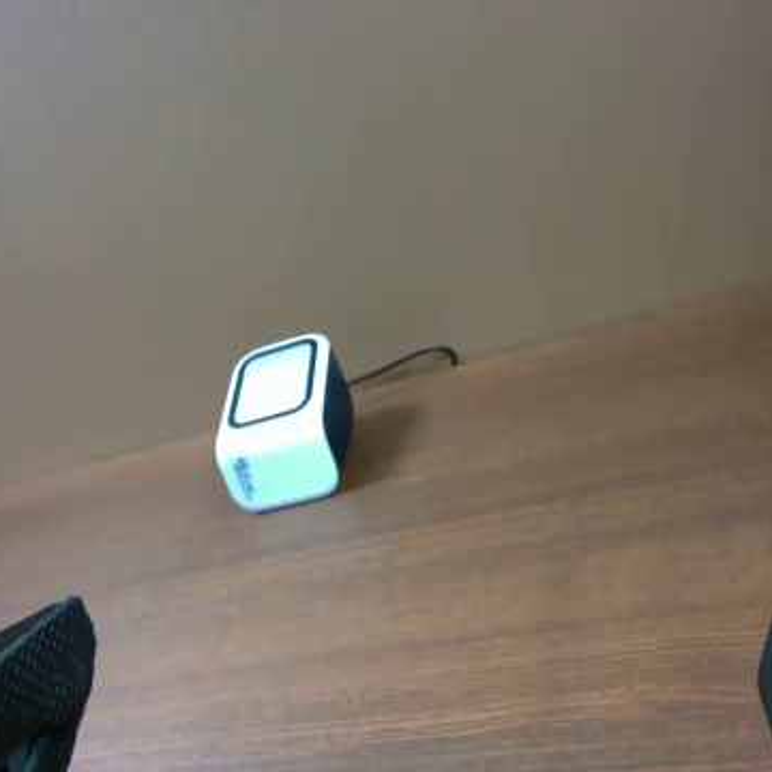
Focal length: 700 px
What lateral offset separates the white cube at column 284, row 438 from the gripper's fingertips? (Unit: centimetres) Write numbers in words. Eleven centimetres left
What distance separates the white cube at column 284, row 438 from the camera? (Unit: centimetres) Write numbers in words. Fifty centimetres
